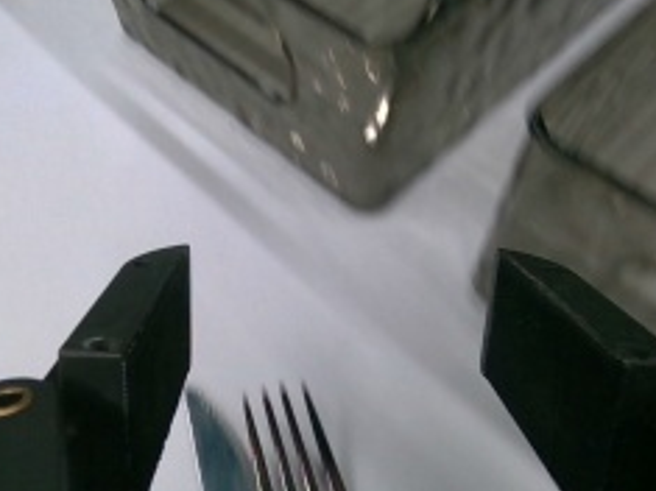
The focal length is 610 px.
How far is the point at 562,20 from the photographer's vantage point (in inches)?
9.11

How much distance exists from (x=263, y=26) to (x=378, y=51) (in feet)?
0.14

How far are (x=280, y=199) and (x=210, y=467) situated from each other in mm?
94

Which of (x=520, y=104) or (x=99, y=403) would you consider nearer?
(x=99, y=403)

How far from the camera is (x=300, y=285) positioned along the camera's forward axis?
0.654ft

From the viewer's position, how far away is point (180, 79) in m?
0.25

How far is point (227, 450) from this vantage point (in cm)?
17.1

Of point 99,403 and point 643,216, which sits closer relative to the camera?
point 99,403

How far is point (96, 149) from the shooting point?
0.23 metres

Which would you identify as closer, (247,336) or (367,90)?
(367,90)

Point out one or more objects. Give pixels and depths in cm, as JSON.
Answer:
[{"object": "fork", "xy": [302, 484], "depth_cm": 16.7}, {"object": "knife", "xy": [224, 484], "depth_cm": 16.6}]

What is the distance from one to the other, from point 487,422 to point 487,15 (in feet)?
0.38

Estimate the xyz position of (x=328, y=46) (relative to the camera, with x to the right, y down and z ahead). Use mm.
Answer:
(0, -52, 159)

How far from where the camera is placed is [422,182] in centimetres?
22.1

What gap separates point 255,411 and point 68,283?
0.08m

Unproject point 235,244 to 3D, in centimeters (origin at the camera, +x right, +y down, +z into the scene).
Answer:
(-3.2, 0.0, 20.7)

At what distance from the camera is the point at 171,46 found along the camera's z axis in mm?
235

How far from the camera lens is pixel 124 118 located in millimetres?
237
